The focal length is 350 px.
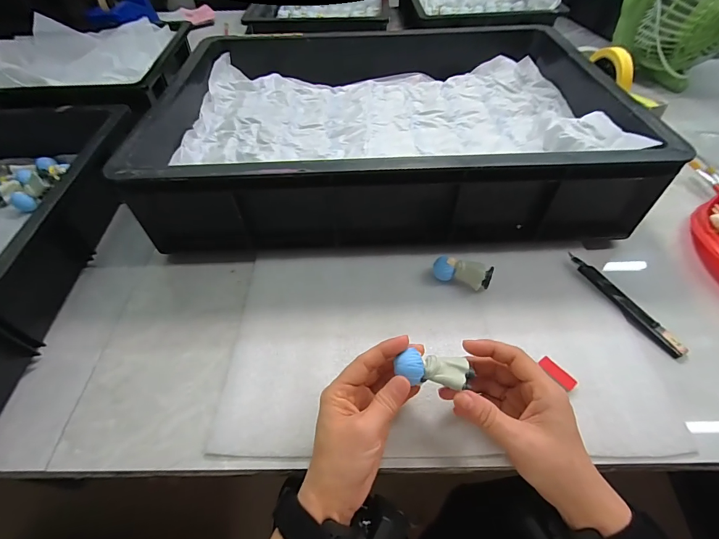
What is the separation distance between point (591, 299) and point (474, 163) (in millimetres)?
198

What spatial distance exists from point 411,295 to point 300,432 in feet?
0.594

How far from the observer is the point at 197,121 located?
506 millimetres

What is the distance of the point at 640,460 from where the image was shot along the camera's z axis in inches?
11.32

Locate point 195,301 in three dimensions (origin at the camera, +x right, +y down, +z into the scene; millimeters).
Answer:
(-187, 37, 403)

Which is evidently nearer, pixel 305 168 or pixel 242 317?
pixel 305 168

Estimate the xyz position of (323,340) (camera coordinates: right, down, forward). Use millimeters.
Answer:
(-38, 73, 364)

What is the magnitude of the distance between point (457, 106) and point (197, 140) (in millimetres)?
387

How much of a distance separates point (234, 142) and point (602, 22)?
97.0 centimetres

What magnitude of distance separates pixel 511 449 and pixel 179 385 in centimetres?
29.6

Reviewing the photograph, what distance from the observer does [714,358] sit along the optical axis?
0.339 meters

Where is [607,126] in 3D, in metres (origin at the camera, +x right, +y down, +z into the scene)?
(0.285, -0.165, 0.406)

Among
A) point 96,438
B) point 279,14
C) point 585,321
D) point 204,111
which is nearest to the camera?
point 96,438

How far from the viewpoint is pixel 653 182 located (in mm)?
375

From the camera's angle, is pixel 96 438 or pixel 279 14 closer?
pixel 96 438

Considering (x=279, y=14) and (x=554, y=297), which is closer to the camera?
(x=554, y=297)

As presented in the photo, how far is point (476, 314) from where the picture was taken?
1.243 ft

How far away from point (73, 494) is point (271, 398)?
0.788 metres

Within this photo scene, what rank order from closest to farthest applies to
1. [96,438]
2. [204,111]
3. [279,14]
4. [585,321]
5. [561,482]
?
1. [561,482]
2. [96,438]
3. [585,321]
4. [204,111]
5. [279,14]

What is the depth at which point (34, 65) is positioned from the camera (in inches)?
29.52

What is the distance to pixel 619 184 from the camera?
14.89 inches

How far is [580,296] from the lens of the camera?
0.385 m

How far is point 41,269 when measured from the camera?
36.1 centimetres
